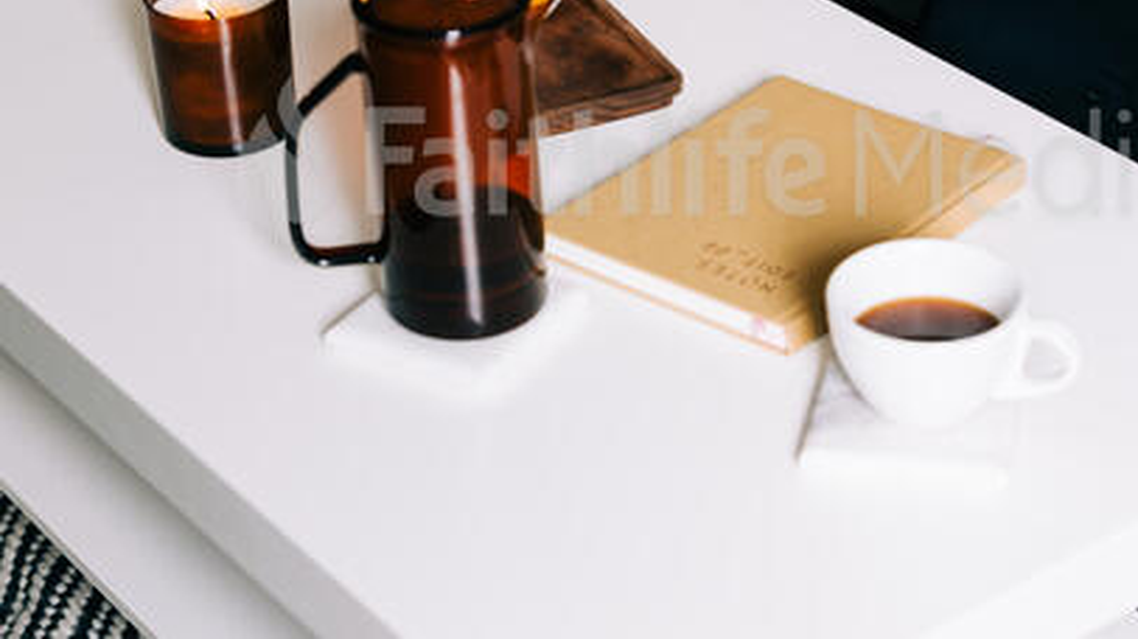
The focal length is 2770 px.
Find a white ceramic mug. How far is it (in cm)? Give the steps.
Pixel: (951, 360)
Opposite edges: (828, 298), (1074, 374)
Size in the image = √((1074 − 828)² + (374 − 298)²) = 257 px
Physical size ≈ 11.9 cm
Distance = focal length × physical size / size in the image = 2770 × 11.9 / 257 = 128.3 cm
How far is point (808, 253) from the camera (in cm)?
140.8
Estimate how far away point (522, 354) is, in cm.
134.9
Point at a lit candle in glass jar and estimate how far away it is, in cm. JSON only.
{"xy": [220, 54], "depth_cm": 149.1}
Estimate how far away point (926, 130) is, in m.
1.499
